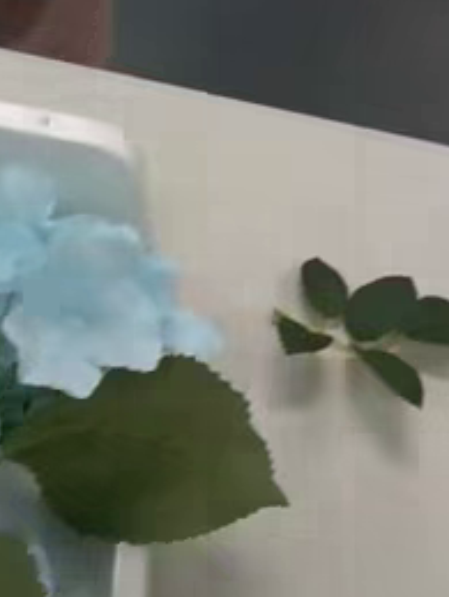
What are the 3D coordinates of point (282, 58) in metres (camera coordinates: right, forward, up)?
(0.107, 1.835, 0.454)

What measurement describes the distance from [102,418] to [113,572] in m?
0.063

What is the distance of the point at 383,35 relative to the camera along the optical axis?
1964 millimetres

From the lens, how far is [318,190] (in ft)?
1.807

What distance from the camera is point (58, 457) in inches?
13.58

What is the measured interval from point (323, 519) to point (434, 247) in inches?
7.76

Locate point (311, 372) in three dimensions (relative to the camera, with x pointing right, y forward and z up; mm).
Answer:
(45, 471, -39)

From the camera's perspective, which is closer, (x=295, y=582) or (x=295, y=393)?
(x=295, y=582)

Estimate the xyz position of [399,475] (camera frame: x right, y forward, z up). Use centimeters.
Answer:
(8.7, 44.7, -8.9)

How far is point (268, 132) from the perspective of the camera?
1.867ft

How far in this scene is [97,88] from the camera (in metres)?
0.555

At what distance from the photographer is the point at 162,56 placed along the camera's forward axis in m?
1.750

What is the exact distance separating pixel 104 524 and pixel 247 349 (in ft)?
0.478

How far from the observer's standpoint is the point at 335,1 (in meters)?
1.984

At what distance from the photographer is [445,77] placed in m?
1.944

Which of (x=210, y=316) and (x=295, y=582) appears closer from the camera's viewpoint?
(x=295, y=582)

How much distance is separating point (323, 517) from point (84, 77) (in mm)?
300

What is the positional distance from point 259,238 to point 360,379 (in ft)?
0.327

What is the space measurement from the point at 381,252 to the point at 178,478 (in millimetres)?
229

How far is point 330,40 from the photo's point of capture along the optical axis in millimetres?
1908
